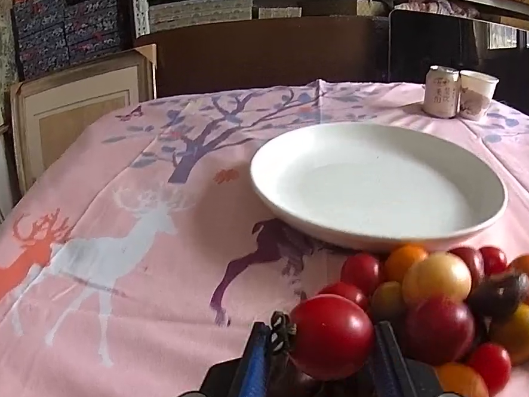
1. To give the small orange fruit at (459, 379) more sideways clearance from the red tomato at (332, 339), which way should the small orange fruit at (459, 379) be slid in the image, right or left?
Right.
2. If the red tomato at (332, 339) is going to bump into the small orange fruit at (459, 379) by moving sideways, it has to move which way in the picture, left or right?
Right.
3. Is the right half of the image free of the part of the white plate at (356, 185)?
No.
